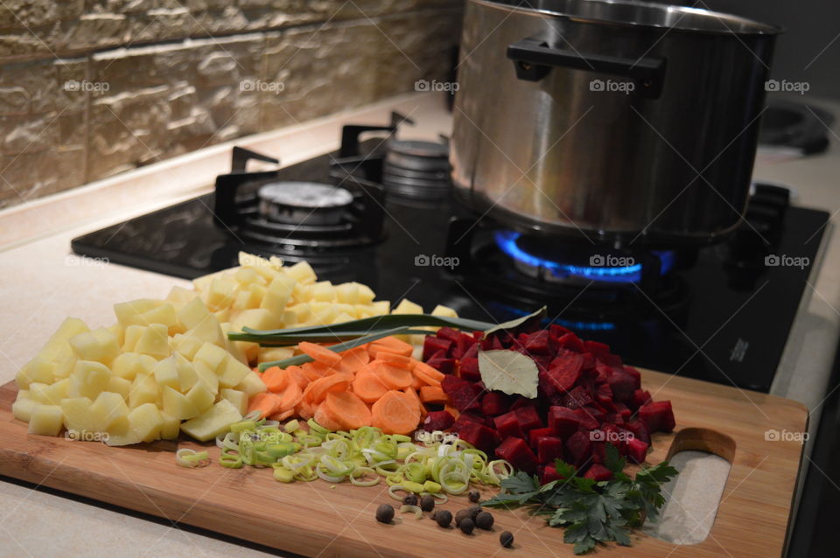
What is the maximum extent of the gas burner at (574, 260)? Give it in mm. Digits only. 116
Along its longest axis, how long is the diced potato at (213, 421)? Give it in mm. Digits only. 28
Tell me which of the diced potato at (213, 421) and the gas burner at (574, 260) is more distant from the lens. gas burner
